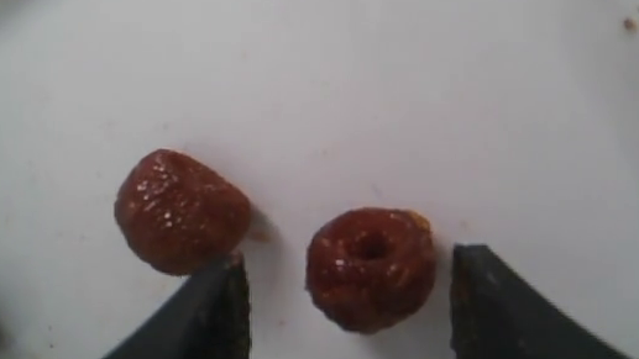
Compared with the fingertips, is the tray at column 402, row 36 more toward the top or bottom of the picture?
Top.
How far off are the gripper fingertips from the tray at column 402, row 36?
5.5 cm.
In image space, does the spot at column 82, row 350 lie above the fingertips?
No.
